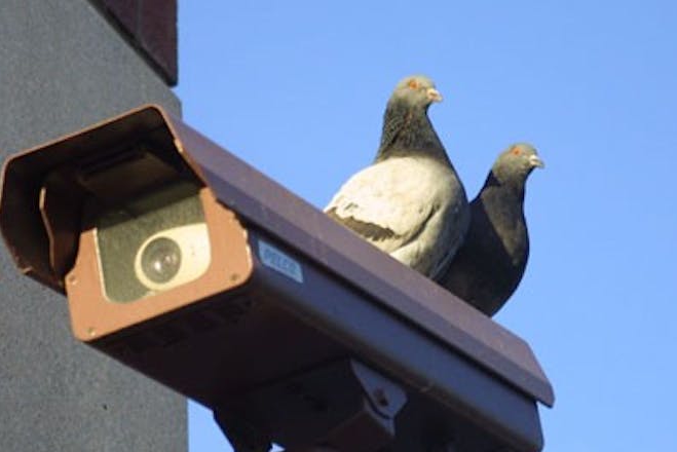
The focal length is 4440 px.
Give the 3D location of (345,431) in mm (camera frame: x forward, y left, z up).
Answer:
(6527, -11, -303)

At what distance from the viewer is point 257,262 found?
608 centimetres

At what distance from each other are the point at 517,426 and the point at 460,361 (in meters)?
0.24

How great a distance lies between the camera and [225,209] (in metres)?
6.14

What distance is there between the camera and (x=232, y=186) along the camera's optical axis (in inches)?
245

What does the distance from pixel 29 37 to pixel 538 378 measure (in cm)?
364

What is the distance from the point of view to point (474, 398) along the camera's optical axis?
697 centimetres

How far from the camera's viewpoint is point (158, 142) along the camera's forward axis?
20.9ft

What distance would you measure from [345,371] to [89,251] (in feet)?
1.36

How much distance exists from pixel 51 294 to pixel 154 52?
2.01 metres

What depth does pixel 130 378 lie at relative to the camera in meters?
10.6

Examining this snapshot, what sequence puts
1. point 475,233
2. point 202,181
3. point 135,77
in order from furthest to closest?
point 135,77
point 475,233
point 202,181

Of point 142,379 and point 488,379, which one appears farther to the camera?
point 142,379

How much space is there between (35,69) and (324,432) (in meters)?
4.30

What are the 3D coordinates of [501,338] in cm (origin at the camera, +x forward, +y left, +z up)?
(732, -27, -19)

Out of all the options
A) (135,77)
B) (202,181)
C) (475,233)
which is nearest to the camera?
(202,181)

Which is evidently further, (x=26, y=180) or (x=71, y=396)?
(x=71, y=396)

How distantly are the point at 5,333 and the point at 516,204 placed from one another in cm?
135

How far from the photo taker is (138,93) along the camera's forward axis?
1166cm

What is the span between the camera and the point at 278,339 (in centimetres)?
632

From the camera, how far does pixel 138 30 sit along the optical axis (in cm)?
1188

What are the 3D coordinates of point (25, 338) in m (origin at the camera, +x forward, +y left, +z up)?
(9.81, 0.69, -0.25)
